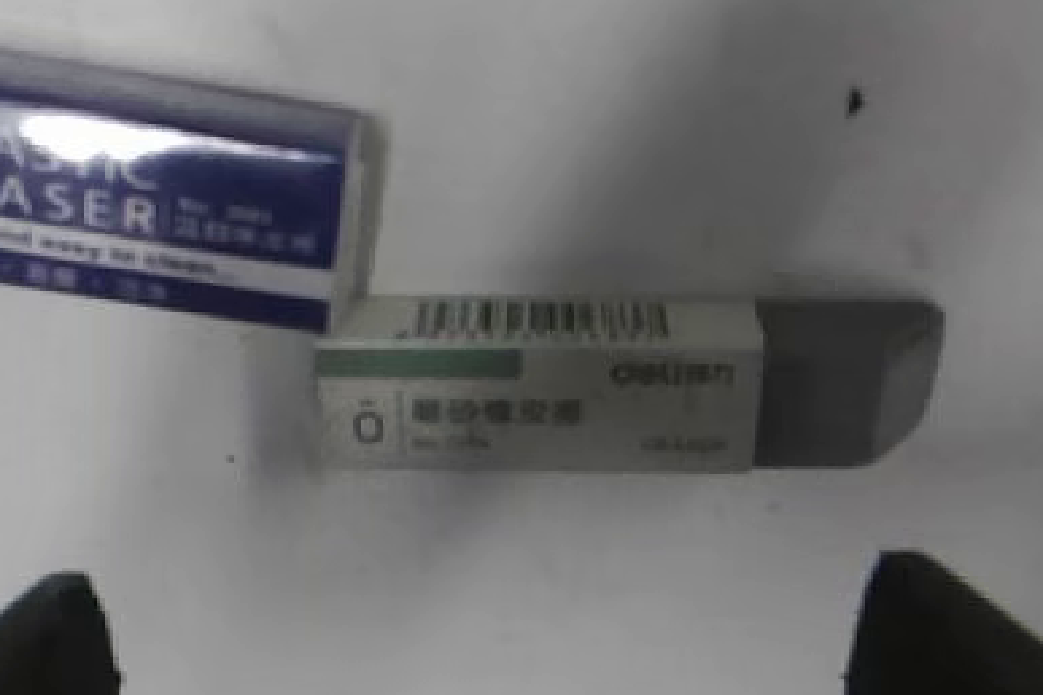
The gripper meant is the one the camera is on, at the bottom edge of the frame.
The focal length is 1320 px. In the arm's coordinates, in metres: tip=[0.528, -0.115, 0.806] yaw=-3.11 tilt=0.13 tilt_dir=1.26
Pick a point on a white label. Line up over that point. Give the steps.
White label: at (629, 391)
Going straight down, the gripper lands at: (492, 489)
Gap right in the picture ≈ 0.014 m
Gap up in the picture ≈ 0.013 m
Picture right, in the arm's axes = (cos(yaw), sin(yaw)) = (cos(-3.11), sin(-3.11)) = (-1.000, -0.032)
Picture up, in the arm's axes = (-sin(yaw), cos(yaw)) = (0.032, -1.000)
Move = gap right × picture right + gap up × picture up = 0.014 × (-1.000, -0.032) + 0.013 × (0.032, -1.000) = (-0.014, -0.013) m
New position = tip + move = (0.528, -0.115) + (-0.014, -0.013) = (0.514, -0.128) m
Length of the move = √((-0.014)² + (-0.013)²) = 0.019 m
Lined up to begin with (within 0.02 m)? 0.019 < 0.02, so yes
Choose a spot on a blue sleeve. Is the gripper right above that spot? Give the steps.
Blue sleeve: at (103, 181)
Going straight down, the gripper lands at: (492, 489)
Gap right in the picture ≈ -0.037 m
Gap up in the picture ≈ 0.036 m
Picture right, in the arm's axes = (cos(yaw), sin(yaw)) = (cos(-3.11), sin(-3.11)) = (-1.000, -0.032)
Picture up, in the arm's axes = (-sin(yaw), cos(yaw)) = (0.032, -1.000)
Move = gap right × picture right + gap up × picture up = -0.037 × (-1.000, -0.032) + 0.036 × (0.032, -1.000) = (0.038, -0.035) m
New position = tip + move = (0.528, -0.115) + (0.038, -0.035) = (0.566, -0.150) m
Length of the move = √(0.038² + (-0.035)²) = 0.052 m
Lined up (within 0.02 m)? 0.052 ≥ 0.02, so no
